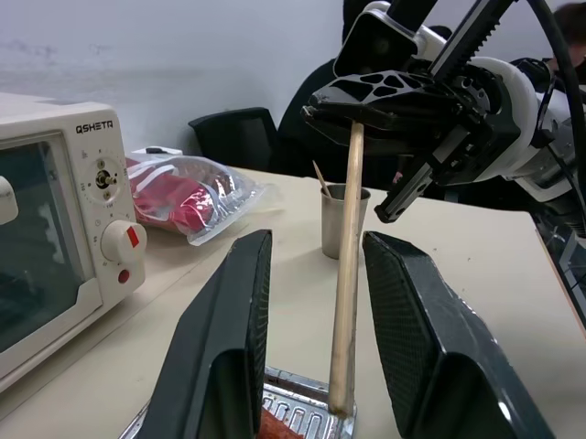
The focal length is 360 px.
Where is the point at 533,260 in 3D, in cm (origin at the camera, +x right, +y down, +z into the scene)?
(33.2, 5.3, 47.7)

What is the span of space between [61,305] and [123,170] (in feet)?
0.367

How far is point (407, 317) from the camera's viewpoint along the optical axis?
0.067 metres

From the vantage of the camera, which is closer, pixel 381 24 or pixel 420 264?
pixel 420 264

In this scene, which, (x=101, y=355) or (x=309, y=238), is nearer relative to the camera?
(x=101, y=355)

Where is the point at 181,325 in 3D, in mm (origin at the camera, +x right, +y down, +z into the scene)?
(-19, 19, 64)

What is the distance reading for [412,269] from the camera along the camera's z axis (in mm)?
72

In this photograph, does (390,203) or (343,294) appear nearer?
(343,294)

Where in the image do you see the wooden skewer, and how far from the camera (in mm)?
[345,275], 90 mm

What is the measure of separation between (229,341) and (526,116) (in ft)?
0.588

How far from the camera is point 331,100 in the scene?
0.444 ft

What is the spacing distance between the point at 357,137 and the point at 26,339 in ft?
0.834

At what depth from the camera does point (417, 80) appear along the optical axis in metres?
0.156

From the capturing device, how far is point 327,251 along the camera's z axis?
0.469m

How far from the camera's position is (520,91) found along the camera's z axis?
0.169m

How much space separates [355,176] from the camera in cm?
11.4

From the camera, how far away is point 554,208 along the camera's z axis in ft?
0.806

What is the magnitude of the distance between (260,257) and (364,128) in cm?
8.2
